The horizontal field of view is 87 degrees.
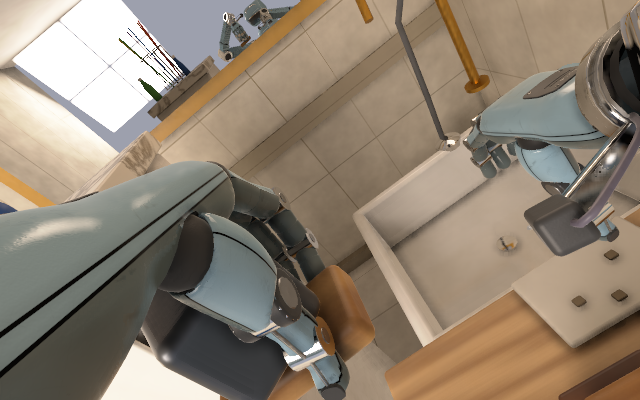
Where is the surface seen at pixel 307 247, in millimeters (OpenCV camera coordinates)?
(-8, 30, 212)

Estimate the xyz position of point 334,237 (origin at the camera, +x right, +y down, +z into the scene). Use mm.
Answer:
(84, 217, 1954)

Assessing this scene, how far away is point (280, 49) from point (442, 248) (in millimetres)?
1083

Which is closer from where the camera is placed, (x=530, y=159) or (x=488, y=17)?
(x=530, y=159)

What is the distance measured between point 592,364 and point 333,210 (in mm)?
1472

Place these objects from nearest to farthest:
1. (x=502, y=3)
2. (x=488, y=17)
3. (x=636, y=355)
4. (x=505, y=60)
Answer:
(x=636, y=355), (x=502, y=3), (x=488, y=17), (x=505, y=60)

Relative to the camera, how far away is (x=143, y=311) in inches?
2.91

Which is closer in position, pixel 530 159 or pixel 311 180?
pixel 530 159

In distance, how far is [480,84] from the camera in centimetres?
125.5

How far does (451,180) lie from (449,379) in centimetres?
109.1

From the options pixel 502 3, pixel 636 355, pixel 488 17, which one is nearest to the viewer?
pixel 636 355

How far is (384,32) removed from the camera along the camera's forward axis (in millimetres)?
1484

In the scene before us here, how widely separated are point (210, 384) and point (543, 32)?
1.34 metres

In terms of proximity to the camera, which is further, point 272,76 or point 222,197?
point 272,76

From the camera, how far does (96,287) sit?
0.202 feet

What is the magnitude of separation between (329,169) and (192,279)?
5.427ft

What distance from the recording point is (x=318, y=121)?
1.60m

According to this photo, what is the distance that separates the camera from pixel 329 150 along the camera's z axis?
169.4 centimetres

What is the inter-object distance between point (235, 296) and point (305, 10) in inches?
58.34

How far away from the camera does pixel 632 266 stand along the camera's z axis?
1.507 feet

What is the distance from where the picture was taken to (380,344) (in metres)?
1.60

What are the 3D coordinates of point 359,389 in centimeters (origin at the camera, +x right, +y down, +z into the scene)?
(10.9, 52.2, 93.1)

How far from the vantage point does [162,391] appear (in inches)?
19.75
